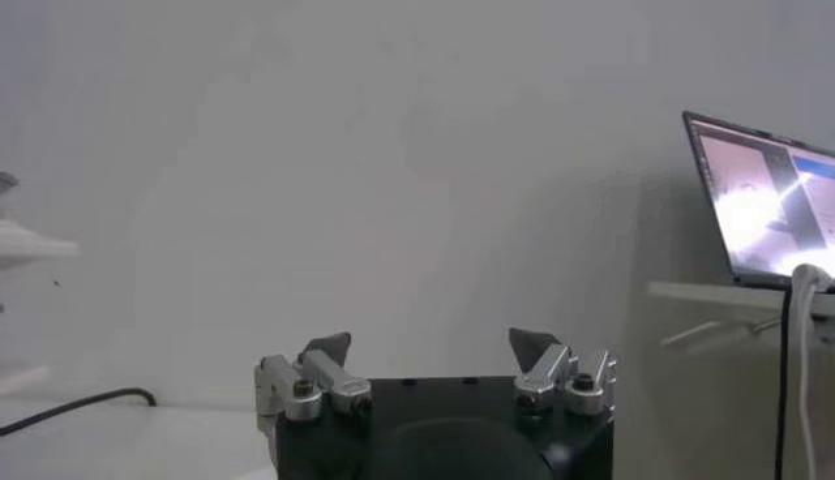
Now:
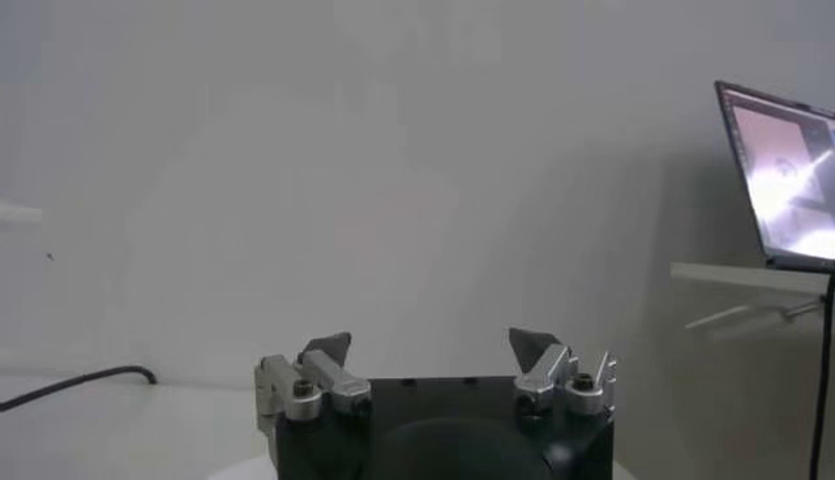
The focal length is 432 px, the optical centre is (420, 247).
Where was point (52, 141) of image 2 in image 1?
[60, 172]
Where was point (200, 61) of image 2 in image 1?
[202, 97]
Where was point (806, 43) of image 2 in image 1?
[765, 77]
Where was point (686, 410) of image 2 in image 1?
[669, 423]
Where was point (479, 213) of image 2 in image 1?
[466, 236]
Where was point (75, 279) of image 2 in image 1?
[77, 304]
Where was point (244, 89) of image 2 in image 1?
[243, 122]
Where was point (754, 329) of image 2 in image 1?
[725, 343]
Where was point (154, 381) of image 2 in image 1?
[154, 403]
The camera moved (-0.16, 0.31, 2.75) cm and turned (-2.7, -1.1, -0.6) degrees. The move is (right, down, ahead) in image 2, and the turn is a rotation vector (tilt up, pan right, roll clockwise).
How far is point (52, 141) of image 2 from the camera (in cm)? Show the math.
In image 1: (60, 172)
Lens distortion: small
Without the rotation = (60, 172) rotated by (2.7, 1.1, 0.6) degrees = (71, 148)
Disparity in x = 71 - 52 = 19 px
Pixels from centre = 71 - 420 = -349 px
Depth = (focal length * move right - pixels from centre * move ahead) / disparity = (432 * (-0.16) - (-349) * 2.75) / 19 = (-69.12 - (-959.75)) / 19 = 890.63 / 19 = 46.9 cm
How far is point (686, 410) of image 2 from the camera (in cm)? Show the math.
In image 1: (669, 423)
Lens distortion: small
Without the rotation = (669, 423) rotated by (2.7, 1.1, 0.6) degrees = (674, 404)
Disparity in x = 674 - 686 = -12 px
Pixels from centre = 674 - 420 = 254 px
Depth = (focal length * move right - pixels from centre * move ahead) / disparity = (432 * (-0.16) - 254 * 2.75) / (-12) = (-69.12 - 698.5) / (-12) = -767.62 / (-12) = 64.0 cm
